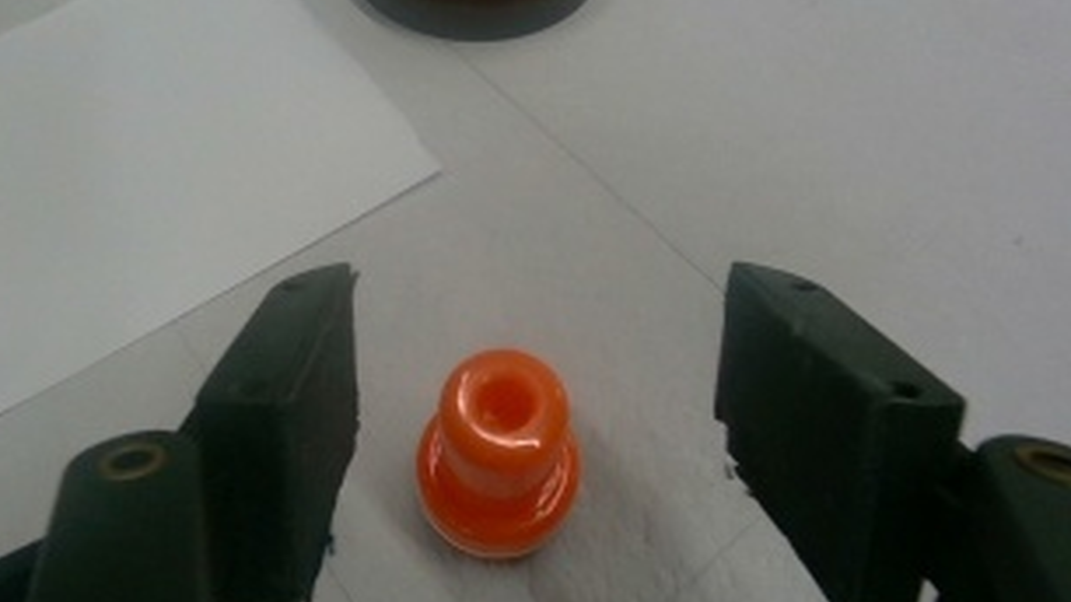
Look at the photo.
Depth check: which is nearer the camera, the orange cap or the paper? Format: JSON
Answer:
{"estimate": "orange cap"}
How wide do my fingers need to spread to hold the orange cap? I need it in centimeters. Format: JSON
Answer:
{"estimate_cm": 2.6}
